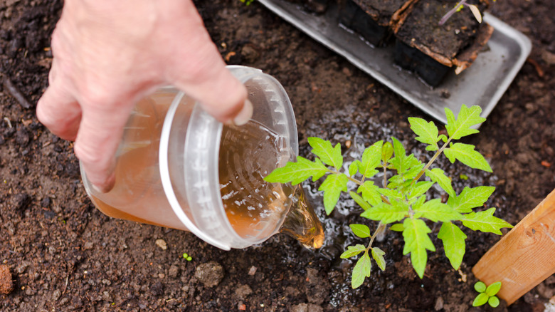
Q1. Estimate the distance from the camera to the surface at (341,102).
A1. approx. 24.2 in

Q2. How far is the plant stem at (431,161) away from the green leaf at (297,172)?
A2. approx. 4.1 in

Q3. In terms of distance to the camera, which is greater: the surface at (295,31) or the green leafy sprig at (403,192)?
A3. the surface at (295,31)

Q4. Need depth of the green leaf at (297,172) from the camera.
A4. approx. 15.9 in

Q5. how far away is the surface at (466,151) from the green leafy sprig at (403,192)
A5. approx. 2.2 in

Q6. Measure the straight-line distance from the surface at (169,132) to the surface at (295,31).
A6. approx. 11.8 in

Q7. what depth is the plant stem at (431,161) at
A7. approx. 17.0 in

